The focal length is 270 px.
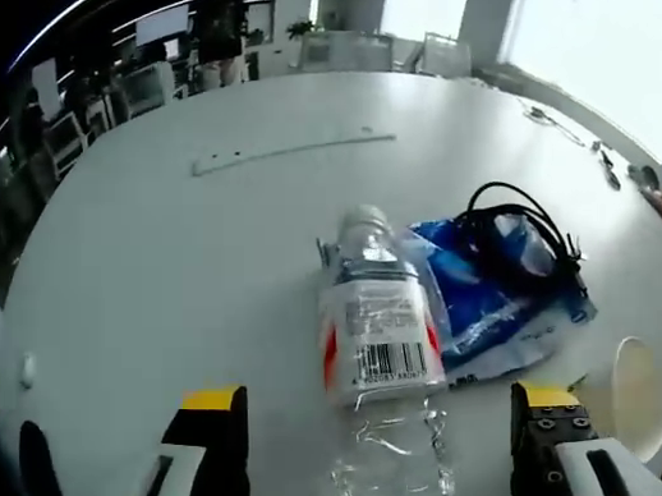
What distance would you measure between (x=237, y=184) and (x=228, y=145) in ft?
0.41

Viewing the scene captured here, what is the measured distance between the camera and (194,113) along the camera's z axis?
1.733 feet

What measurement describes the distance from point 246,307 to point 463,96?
84.7 centimetres

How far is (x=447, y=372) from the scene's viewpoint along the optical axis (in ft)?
0.45

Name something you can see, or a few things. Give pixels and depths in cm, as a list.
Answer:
- bottle (376, 343): 10.2 cm

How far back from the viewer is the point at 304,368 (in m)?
0.15

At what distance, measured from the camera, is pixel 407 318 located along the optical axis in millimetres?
110

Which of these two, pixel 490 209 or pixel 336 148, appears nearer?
pixel 490 209

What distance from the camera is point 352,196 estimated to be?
27.0 cm

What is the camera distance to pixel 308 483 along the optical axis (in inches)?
4.08

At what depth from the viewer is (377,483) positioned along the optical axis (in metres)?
0.10

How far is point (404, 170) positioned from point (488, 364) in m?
0.24

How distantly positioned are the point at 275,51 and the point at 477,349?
3000 mm

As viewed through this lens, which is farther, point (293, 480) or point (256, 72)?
point (256, 72)

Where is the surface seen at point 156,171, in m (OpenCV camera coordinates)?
(-0.264, -0.118, 0.334)

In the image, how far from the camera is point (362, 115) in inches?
17.52

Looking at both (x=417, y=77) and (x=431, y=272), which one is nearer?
(x=431, y=272)

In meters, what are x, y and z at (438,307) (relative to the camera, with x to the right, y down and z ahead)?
(0.058, 0.032, 0.137)
